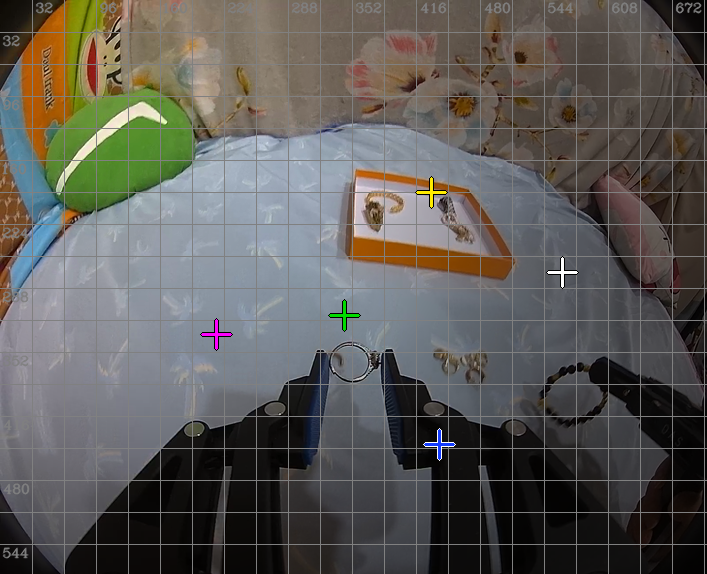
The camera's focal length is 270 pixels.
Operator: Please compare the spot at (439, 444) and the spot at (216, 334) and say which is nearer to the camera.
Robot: The spot at (439, 444)
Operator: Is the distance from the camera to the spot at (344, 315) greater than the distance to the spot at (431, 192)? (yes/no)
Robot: No
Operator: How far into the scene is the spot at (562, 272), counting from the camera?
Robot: 35.8 cm
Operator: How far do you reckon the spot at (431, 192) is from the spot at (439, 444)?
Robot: 45.2 cm
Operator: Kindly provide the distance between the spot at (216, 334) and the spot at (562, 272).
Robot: 49.6 cm
